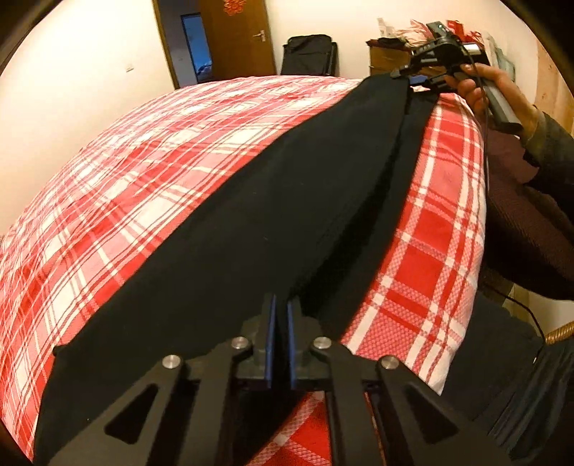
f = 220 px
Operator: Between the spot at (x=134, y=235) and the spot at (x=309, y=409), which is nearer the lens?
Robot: The spot at (x=309, y=409)
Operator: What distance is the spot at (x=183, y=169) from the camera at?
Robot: 26.2 centimeters
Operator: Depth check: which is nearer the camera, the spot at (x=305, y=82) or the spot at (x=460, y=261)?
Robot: The spot at (x=460, y=261)
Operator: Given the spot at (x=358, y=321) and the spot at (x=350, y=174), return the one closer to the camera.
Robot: The spot at (x=358, y=321)
